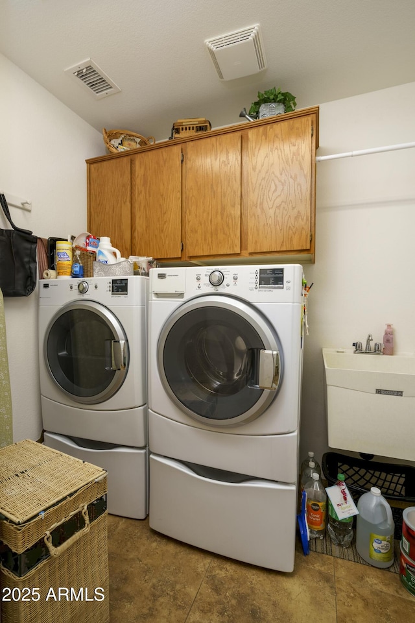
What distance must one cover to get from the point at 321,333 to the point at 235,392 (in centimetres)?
103

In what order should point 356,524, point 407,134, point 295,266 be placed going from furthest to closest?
point 407,134, point 356,524, point 295,266

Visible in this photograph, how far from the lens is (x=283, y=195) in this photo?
1.69m

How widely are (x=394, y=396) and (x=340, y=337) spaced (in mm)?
627

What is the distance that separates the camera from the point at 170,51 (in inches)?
62.6

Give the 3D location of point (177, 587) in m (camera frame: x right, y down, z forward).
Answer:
(-0.13, 1.18, 1.24)

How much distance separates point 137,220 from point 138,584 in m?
2.04

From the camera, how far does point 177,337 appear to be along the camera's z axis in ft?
4.46

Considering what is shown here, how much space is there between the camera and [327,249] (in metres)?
1.99

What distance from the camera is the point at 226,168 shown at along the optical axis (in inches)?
71.8

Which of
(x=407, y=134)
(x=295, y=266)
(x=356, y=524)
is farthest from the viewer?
(x=407, y=134)

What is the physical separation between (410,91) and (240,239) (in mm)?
1402

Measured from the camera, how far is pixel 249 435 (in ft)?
4.18

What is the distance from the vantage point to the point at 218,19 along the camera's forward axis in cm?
140

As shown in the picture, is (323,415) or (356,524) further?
(323,415)

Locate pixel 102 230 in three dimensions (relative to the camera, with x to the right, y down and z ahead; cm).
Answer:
(-81, -62, 222)

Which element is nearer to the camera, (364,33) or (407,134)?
(364,33)

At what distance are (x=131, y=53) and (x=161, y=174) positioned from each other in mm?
638

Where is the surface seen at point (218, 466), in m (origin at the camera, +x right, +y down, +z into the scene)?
(0.05, 0.72, 1.34)

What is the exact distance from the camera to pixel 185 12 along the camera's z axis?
1373 mm

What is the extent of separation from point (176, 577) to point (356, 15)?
107 inches

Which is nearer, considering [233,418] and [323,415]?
[233,418]

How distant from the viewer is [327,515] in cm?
157
